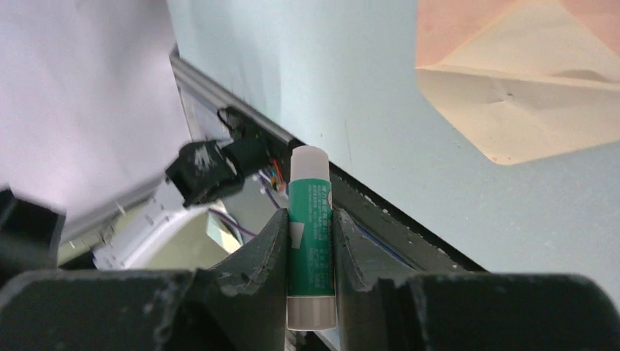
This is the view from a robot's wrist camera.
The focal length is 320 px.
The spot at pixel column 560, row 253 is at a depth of two hundred forty-nine millimetres.
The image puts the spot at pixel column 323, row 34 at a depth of three hundred twenty millimetres.
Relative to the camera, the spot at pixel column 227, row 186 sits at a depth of four hundred thirty-eight millimetres.
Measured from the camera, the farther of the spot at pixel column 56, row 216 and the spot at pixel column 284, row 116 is the spot at pixel column 284, row 116.
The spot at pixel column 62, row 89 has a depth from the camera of five hundred thirty-six millimetres.
